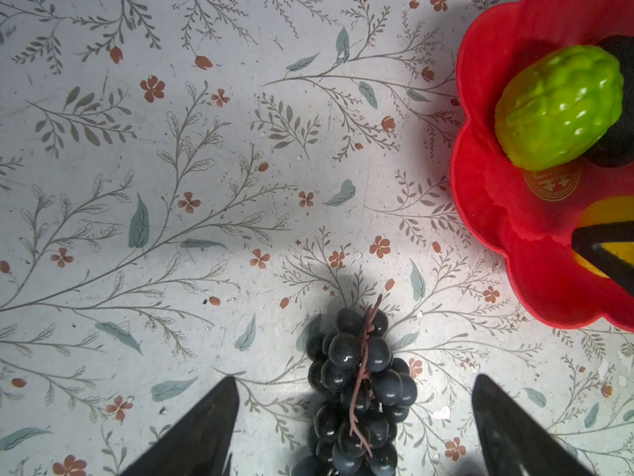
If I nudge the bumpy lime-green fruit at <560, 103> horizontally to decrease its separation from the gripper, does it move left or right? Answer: left
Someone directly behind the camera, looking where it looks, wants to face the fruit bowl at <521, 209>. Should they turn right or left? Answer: right
